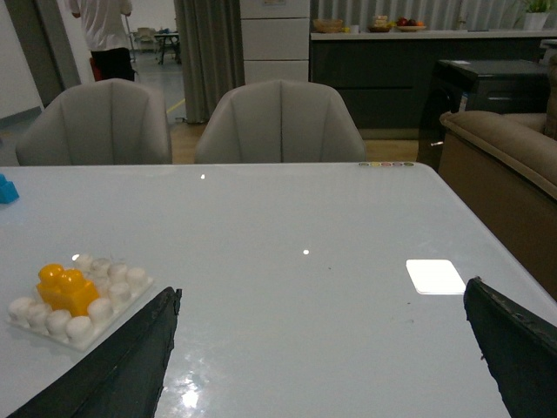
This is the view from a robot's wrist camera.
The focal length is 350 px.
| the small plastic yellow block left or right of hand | left |
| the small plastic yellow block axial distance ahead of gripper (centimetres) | 22.8 |
